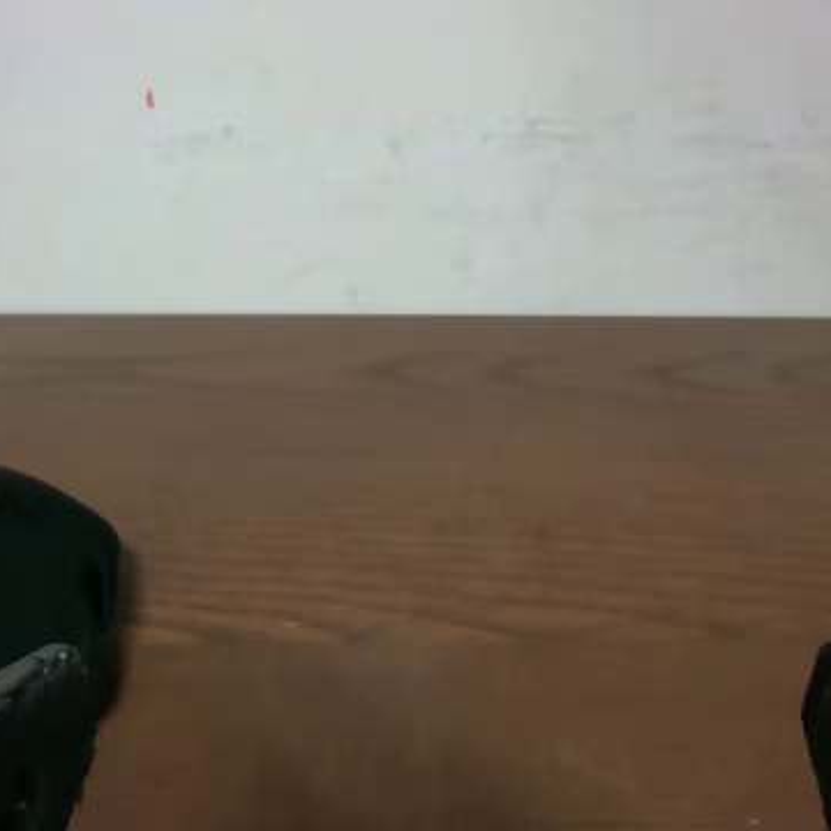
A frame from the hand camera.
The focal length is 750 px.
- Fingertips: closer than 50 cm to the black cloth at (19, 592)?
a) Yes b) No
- a) Yes
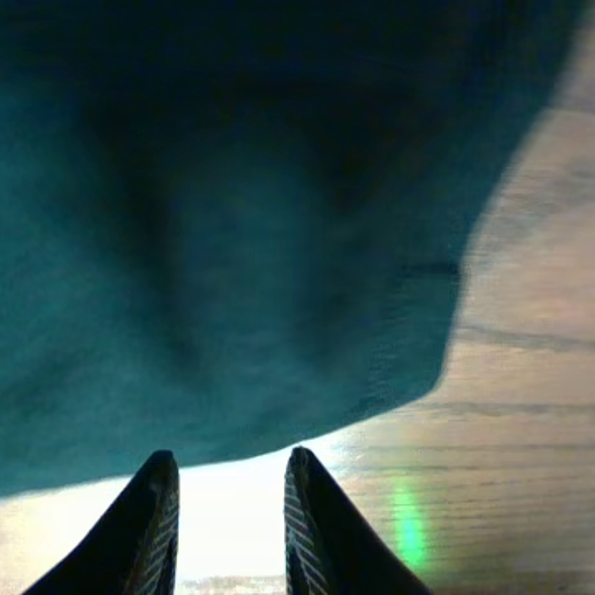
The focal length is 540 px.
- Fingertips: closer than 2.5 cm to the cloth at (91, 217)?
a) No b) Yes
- a) No
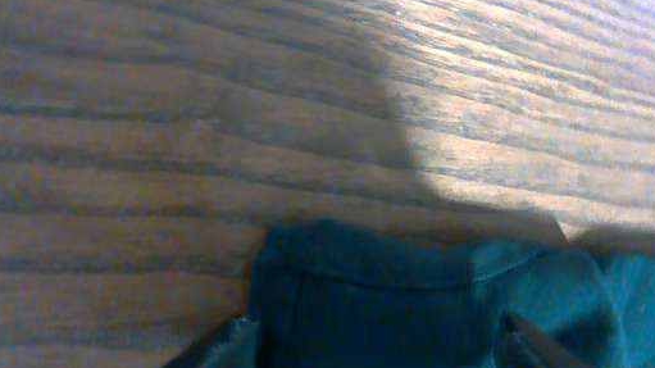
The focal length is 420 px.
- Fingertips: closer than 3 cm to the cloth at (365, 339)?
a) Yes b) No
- a) Yes
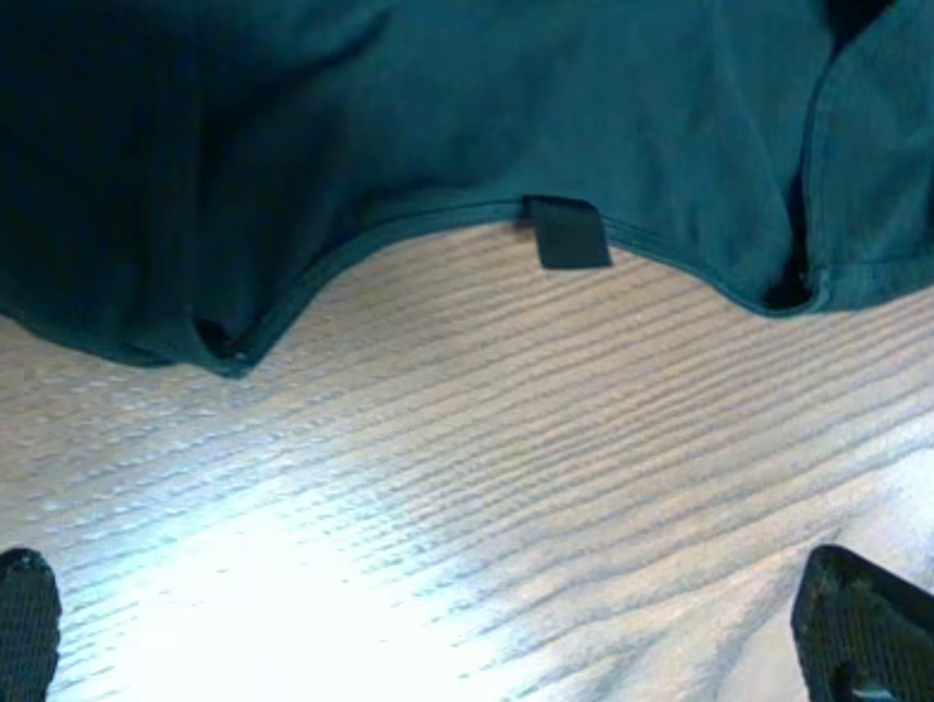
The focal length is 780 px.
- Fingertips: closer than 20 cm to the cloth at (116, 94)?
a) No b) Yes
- b) Yes
